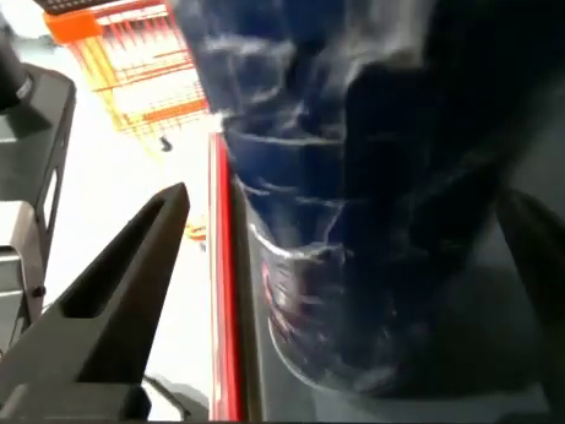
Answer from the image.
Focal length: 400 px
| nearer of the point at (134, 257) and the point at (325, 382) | The point at (134, 257) |
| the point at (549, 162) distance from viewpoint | 8 inches |
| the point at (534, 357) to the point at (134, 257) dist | 6 inches |
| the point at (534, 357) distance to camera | 6 inches |
